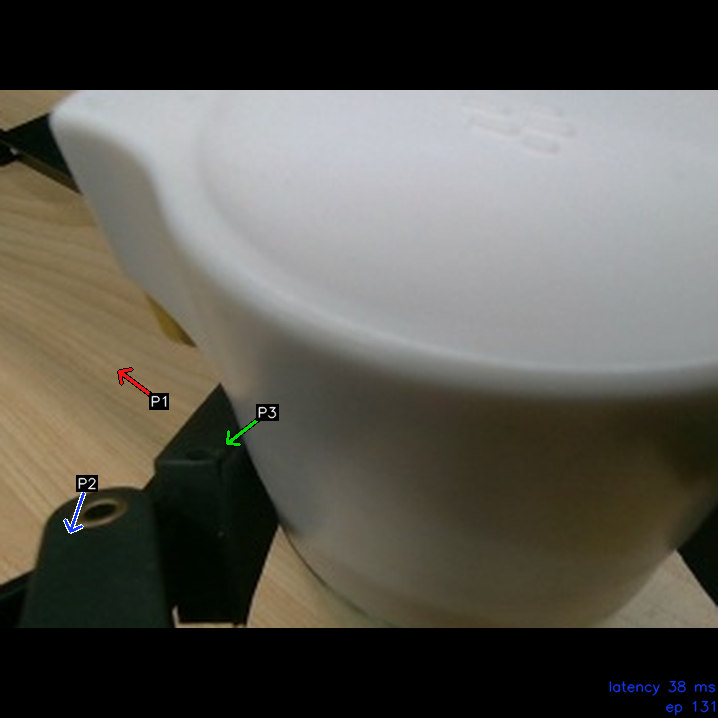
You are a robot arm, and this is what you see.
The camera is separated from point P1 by 24 centimetres.
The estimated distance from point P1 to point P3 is 18 centimetres.
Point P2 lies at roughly 6 centimetres from the camera.
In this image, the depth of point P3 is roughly 8 centimetres.
